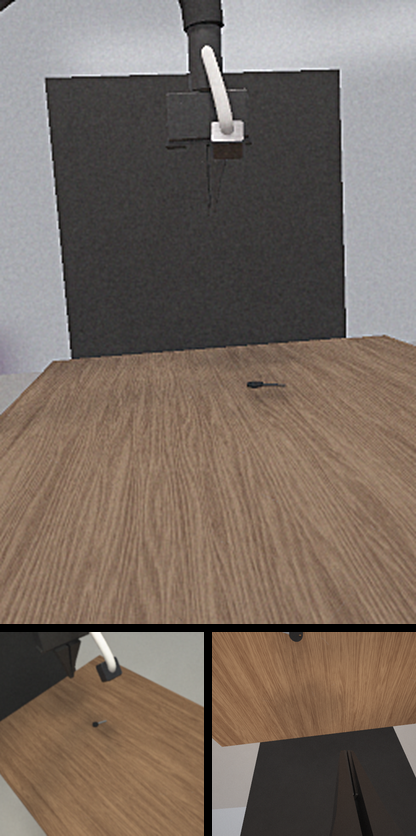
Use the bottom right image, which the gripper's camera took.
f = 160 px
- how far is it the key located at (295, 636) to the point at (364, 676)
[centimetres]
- Around 15.0 centimetres.
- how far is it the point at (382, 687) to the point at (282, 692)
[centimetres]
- Around 21.4 centimetres.
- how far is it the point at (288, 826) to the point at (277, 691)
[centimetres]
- Around 45.3 centimetres.
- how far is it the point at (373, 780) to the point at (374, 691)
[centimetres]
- Around 37.3 centimetres.
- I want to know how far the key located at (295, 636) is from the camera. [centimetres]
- Around 24.9 centimetres.
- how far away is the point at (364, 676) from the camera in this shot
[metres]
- Around 0.313 metres.
